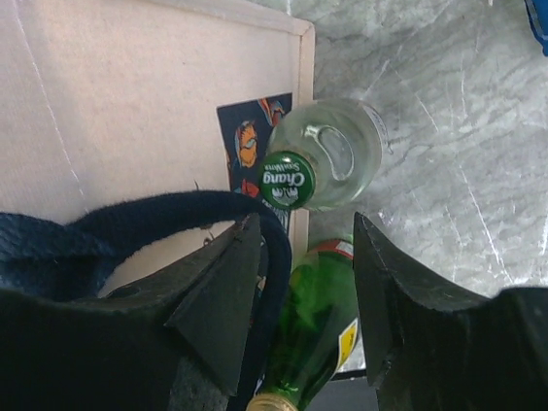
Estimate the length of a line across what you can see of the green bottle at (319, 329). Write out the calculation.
True size ≈ 5.2 cm
Edge pixels: (280, 316), (356, 341)
Size in the image = √((356 − 280)² + (341 − 316)²) = 80 px
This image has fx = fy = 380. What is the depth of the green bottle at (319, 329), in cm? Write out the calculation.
Depth = focal length × true size / size in the image = 380 × 5.2 / 80 = 24.7 cm
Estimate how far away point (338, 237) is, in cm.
34.7
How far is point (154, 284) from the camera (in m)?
0.080
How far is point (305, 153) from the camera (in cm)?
17.0
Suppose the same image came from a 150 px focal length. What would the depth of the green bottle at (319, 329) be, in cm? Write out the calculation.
Depth = focal length × true size / size in the image = 150 × 5.2 / 80 = 9.8 cm
